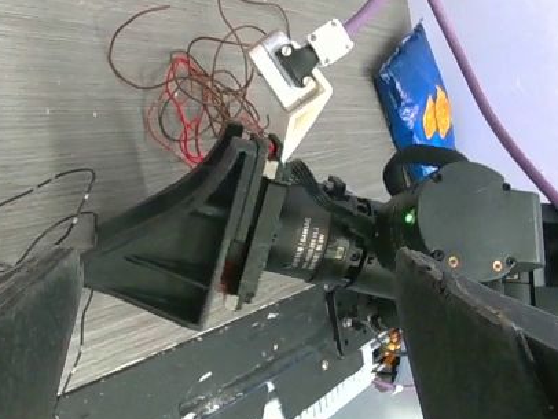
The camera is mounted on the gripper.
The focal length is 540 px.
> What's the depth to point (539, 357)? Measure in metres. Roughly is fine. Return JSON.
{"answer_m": 0.08}
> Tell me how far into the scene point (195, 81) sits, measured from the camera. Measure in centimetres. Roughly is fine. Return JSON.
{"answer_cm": 44}
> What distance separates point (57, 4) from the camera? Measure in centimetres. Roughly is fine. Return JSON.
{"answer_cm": 34}
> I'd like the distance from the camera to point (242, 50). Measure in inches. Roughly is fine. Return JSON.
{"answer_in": 19}
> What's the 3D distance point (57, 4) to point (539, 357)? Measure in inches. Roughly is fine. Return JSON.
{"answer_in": 14}
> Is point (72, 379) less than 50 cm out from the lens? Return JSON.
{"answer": true}
